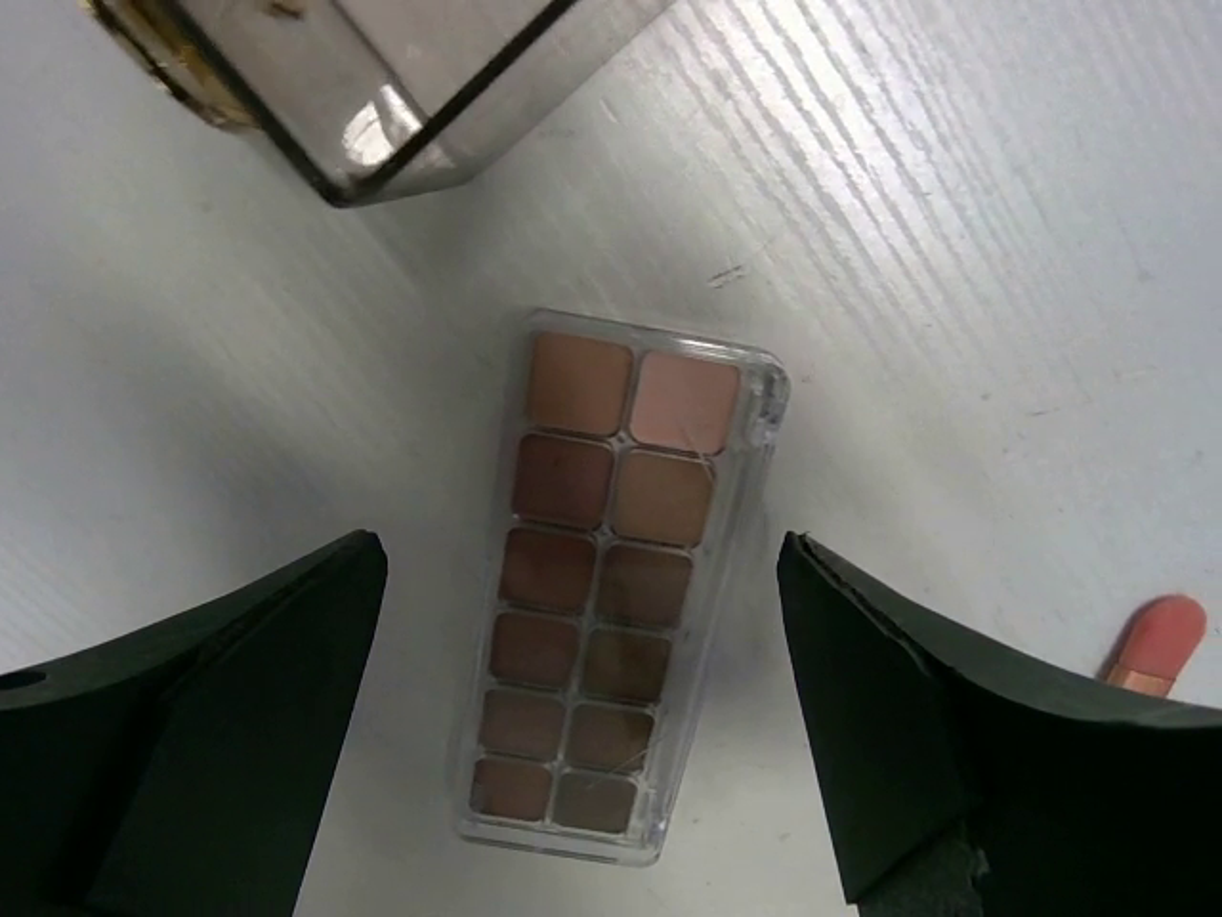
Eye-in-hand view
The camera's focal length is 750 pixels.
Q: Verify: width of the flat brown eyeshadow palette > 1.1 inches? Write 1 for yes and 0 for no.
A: 1
